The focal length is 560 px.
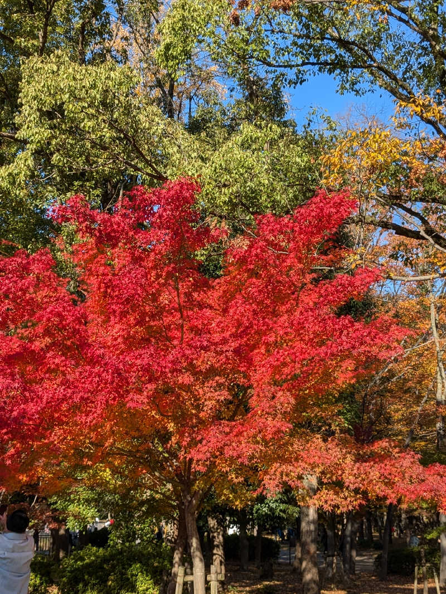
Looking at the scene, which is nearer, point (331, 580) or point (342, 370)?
point (342, 370)

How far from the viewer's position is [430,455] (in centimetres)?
1972

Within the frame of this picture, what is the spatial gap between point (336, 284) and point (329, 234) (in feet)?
6.76

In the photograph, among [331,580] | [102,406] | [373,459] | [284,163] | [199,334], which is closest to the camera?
[102,406]

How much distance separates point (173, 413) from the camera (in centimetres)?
904

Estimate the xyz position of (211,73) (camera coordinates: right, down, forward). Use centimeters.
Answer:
(-45, -876, 2177)

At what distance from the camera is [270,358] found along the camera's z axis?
28.4 ft

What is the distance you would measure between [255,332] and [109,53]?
14222 millimetres

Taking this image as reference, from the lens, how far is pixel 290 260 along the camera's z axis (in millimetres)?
9938

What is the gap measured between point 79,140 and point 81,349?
29.3 ft

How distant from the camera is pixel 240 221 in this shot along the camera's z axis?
47.2 ft

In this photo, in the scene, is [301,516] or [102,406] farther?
[301,516]

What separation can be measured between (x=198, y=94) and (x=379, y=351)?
50.9 ft

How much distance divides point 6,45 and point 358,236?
15370 millimetres

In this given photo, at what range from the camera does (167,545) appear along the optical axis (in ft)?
45.8

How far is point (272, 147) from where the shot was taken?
15750mm

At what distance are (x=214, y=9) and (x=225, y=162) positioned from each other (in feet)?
13.5

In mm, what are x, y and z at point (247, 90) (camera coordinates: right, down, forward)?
(839, -6994, 18828)

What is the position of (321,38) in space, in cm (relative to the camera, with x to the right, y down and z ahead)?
(232, -610, 1311)

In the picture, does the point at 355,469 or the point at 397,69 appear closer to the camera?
the point at 355,469

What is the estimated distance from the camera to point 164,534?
18.6m

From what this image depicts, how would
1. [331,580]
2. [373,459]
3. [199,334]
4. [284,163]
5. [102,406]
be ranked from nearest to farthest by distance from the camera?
[102,406]
[199,334]
[373,459]
[284,163]
[331,580]

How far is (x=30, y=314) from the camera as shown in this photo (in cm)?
942
